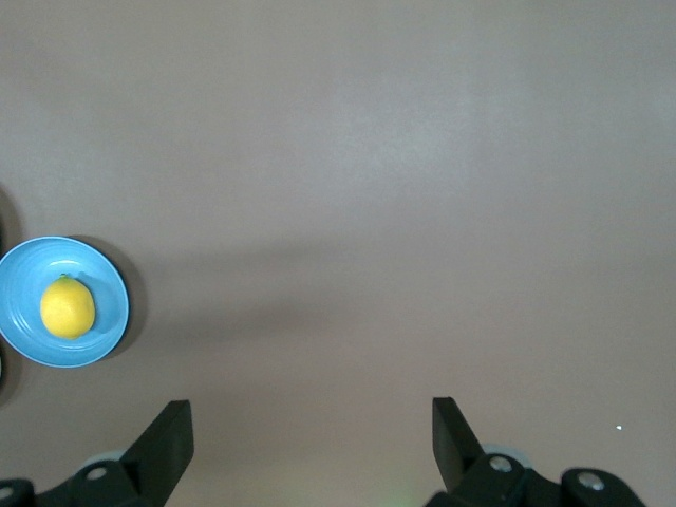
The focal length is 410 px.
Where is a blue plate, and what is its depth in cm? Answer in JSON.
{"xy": [109, 305], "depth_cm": 61.0}
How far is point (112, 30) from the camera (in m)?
0.559
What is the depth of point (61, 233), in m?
0.603
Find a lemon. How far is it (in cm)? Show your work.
Location: (68, 308)
Endpoints: (47, 288), (89, 330)
Size in pixels = √((89 − 47)² + (330 − 288)²) = 59 px
Physical size ≈ 8.0 cm
Distance from the camera = focal length × physical size / size in pixels = 410 × 8.0 / 59 = 55.6 cm
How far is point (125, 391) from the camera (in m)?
0.647
